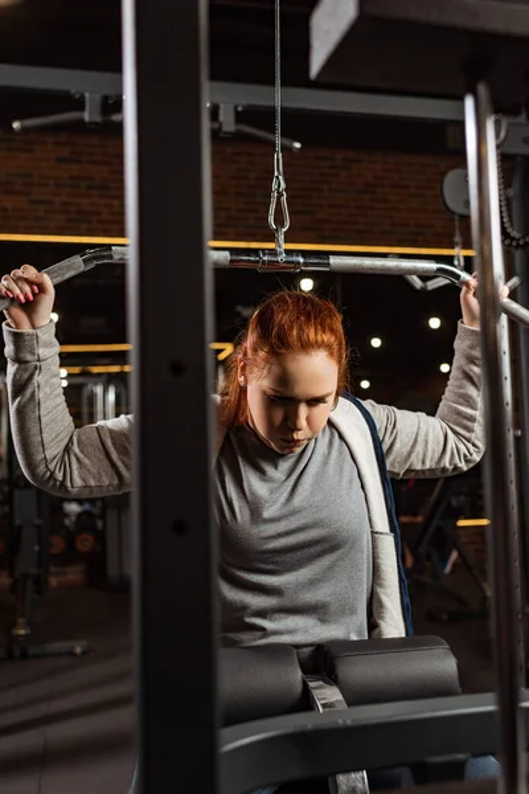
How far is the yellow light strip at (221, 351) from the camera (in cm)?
550.0
